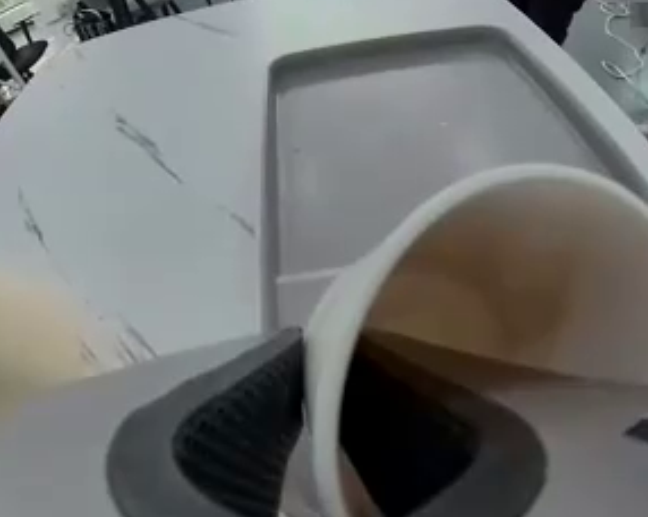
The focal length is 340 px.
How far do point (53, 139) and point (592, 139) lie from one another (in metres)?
0.49

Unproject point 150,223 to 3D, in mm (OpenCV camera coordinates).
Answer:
(-122, -20, 227)

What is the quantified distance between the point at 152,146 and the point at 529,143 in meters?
0.29

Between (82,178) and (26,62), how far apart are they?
3123 mm

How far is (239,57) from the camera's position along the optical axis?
31.4 cm

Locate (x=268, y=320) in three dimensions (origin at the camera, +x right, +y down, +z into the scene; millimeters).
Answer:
(-26, 31, 169)

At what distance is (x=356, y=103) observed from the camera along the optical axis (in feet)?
0.78

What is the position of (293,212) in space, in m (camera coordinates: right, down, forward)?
(-0.018, -0.027, 0.203)

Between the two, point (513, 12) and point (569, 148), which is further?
point (513, 12)

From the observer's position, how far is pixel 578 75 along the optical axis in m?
0.24

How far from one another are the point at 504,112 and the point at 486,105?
0.01 meters

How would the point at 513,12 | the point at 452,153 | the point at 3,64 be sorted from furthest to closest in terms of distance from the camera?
the point at 3,64
the point at 513,12
the point at 452,153

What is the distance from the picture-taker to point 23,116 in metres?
0.33

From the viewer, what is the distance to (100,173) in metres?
0.26

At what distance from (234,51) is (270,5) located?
0.392 feet

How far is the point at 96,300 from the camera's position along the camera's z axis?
204 mm

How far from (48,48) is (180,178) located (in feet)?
13.55

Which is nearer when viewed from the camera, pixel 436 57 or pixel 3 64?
pixel 436 57

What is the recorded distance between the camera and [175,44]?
0.35 m

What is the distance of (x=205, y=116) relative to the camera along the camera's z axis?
273 mm

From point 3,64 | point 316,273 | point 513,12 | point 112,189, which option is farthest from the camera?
point 3,64

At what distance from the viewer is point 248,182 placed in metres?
0.23

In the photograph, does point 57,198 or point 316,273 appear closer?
point 316,273
